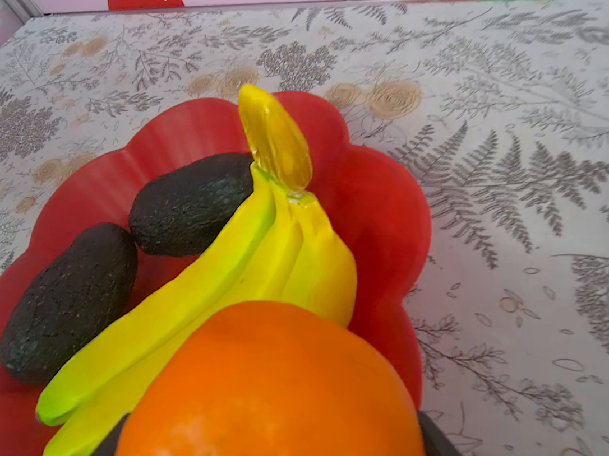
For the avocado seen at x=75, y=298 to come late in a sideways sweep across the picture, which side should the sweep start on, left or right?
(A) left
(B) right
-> (B)
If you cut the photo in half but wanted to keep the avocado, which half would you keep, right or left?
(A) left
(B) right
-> (A)
